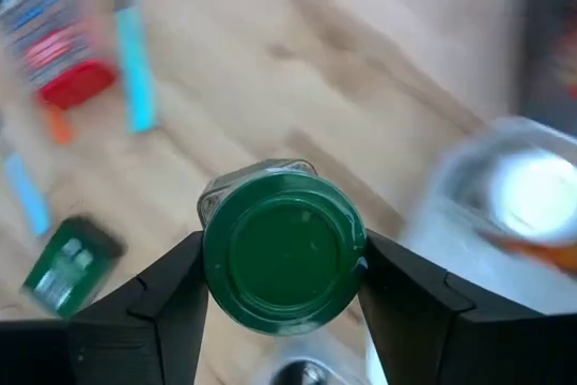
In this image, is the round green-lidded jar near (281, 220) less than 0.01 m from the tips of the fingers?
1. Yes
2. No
2.

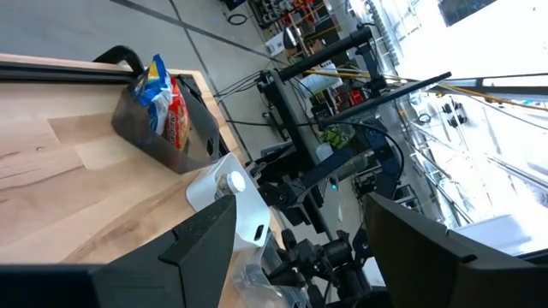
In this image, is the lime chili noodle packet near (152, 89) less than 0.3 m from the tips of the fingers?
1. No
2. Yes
1.

